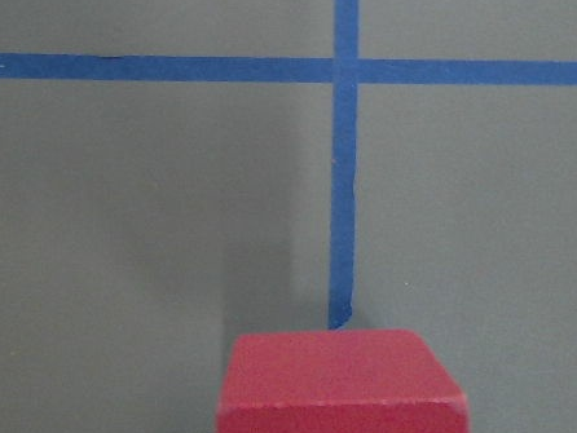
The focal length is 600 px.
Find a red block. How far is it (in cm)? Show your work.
Pixel: (348, 389)
Endpoints: (223, 389), (459, 389)
Size in the image = 459 − 223 = 236 px
Actual size ≈ 5.5 cm
Depth = focal length × actual size ÷ size in the image = 600 × 5.5 ÷ 236 = 14.0 cm
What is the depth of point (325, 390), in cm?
13.9
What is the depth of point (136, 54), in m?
0.239
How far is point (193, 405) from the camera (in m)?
0.241
